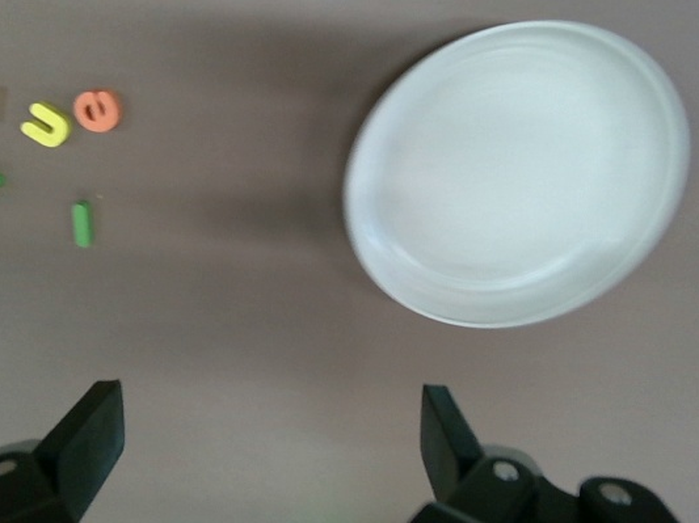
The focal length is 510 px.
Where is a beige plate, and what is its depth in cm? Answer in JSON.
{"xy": [518, 173], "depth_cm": 31.9}
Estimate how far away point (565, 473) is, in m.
0.435
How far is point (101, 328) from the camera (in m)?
0.382
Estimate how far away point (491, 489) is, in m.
0.099
